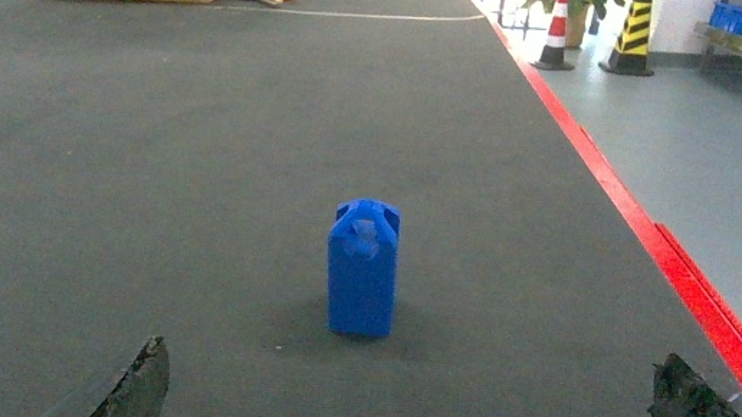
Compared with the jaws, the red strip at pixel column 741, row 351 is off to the right.
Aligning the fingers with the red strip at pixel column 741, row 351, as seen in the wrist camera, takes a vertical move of 18.0 centimetres down.
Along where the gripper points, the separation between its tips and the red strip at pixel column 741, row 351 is 16.7 centimetres.
